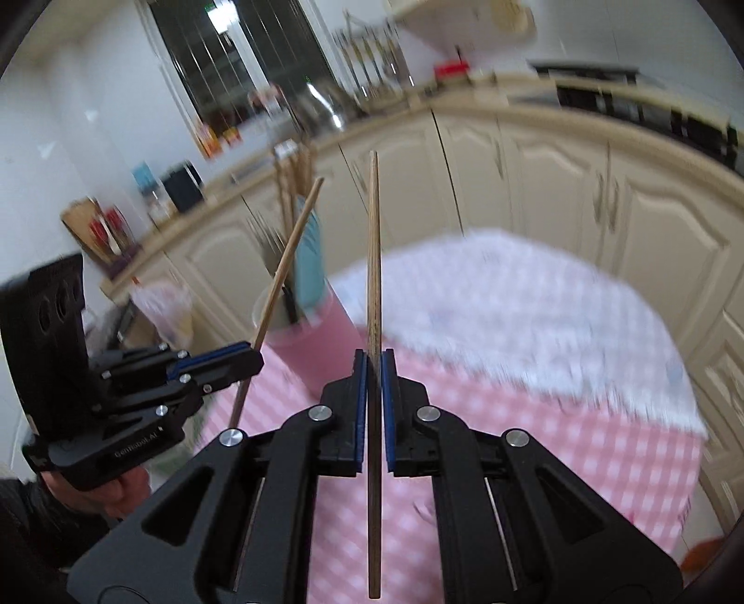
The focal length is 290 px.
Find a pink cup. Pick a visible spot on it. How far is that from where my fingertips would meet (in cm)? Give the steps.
Where the fingertips would meet: pixel (377, 365), depth ≈ 12.9 cm
Pink cup: pixel (319, 347), depth ≈ 24.0 cm
Forward = object depth - fingertip depth = 24.0 - 12.9 = 11.1 cm
Right of the fingertips ≈ -4.9 cm
Down from the fingertips ≈ 1.6 cm
Straight-line distance = √(forward² + right² + down²) = √(11.1² + (-4.9)² + 1.6²) = 12.2 cm
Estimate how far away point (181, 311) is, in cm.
103.1
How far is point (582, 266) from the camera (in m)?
0.285
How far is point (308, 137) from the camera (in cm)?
120.9
